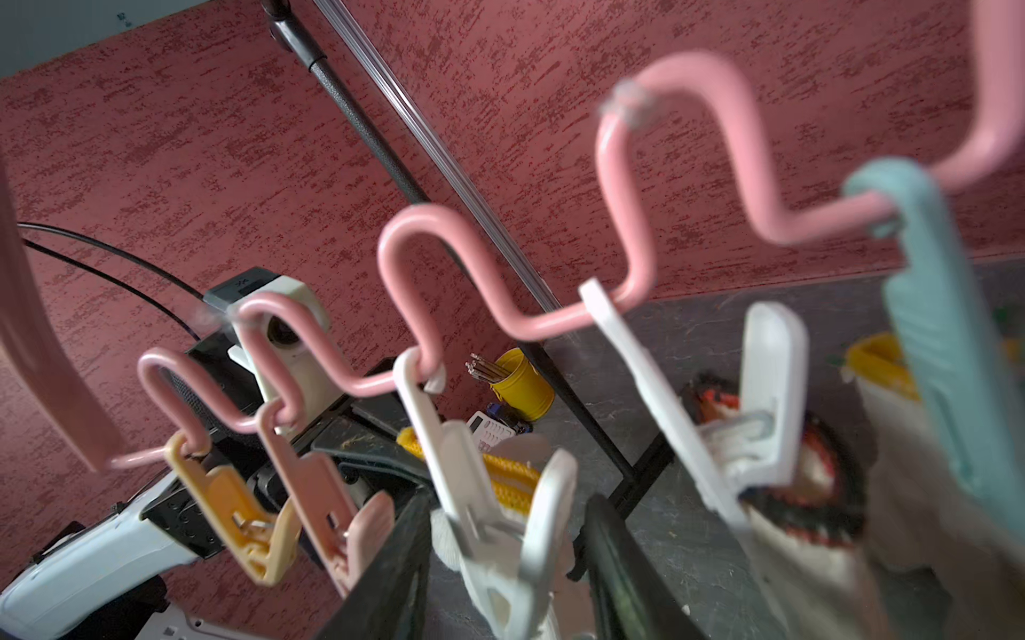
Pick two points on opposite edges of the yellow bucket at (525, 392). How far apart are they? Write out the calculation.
True size ~ 14.7 cm
Edges: (497, 360), (543, 415)
Size in pixels = sqrt((543 - 497)**2 + (415 - 360)**2) = 72 px
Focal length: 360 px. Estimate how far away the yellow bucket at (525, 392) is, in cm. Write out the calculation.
Distance = focal length * true size / size in pixels = 360 * 14.7 / 72 = 73.5 cm
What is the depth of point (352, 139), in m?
0.778
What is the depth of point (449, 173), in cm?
88.8
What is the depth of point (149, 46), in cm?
59.9
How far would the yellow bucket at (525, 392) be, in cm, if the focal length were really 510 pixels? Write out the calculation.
Distance = focal length * true size / size in pixels = 510 * 14.7 / 72 = 104.1 cm
